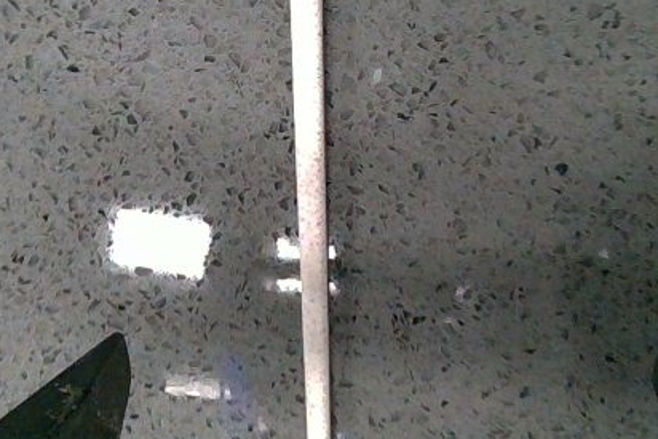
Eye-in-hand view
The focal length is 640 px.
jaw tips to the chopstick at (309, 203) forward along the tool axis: 49 mm
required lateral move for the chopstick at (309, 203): left
